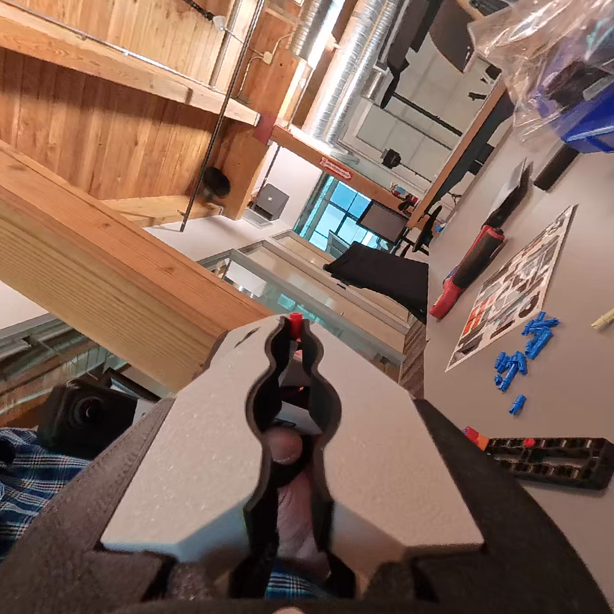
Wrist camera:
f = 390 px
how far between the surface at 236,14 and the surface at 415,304 Approximately 4.48 m.
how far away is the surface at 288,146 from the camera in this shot I'd estimate 5.24 m.
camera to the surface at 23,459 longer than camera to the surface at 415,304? No.
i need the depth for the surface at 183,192 Somewhere near 5.20 m.
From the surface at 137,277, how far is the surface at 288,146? Roughly 4.96 m in a straight line.
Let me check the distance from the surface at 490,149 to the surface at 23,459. About 1.82 m, straight-line.
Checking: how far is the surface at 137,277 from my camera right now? 0.65 m, roughly.
